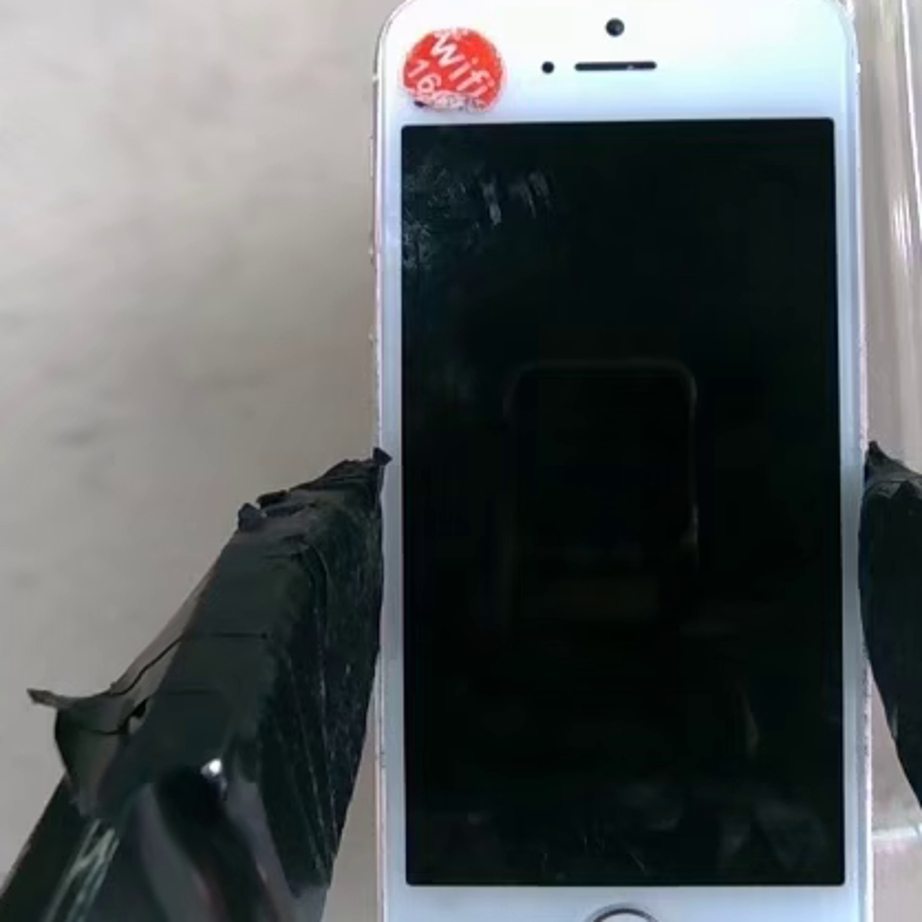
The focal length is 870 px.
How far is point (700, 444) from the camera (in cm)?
9.3
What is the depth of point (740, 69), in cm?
9.5
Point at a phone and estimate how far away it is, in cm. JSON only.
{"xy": [618, 495], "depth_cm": 9.3}
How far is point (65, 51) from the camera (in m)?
0.12
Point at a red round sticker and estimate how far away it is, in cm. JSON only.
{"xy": [453, 65], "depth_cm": 9.6}
